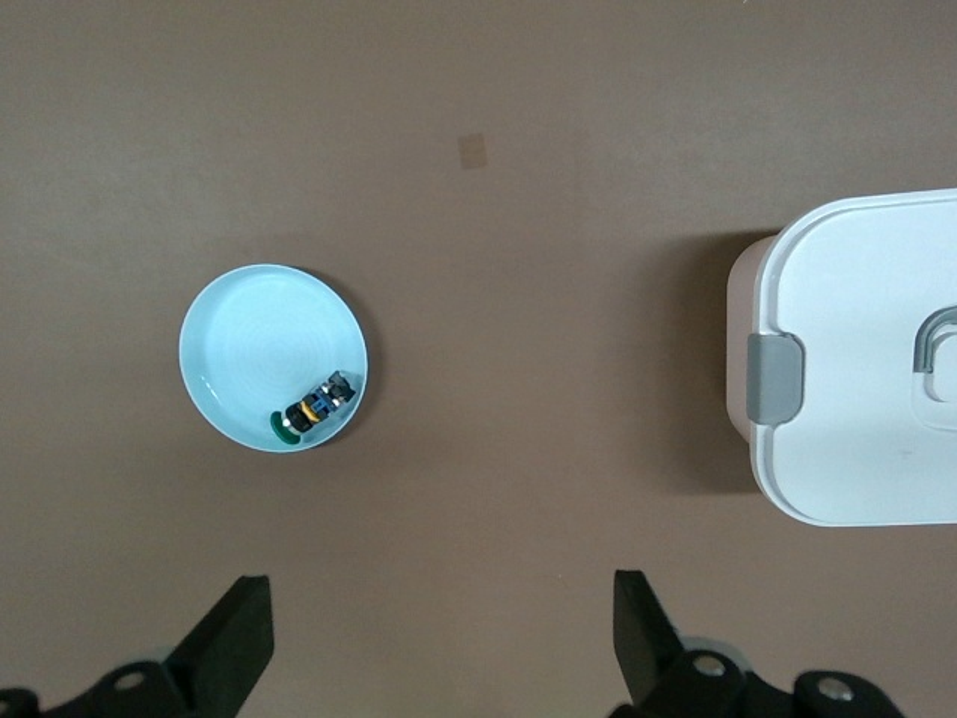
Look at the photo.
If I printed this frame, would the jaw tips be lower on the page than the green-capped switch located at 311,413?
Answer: Yes.
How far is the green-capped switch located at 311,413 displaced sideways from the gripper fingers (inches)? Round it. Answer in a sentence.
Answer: The side offset from the fingertips to the green-capped switch located at 311,413 works out to 6 in to the left.
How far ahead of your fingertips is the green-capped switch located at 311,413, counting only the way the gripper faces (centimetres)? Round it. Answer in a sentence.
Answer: Projected onto the approach axis, the distance from the fingertips to the green-capped switch located at 311,413 comes to 38 cm.
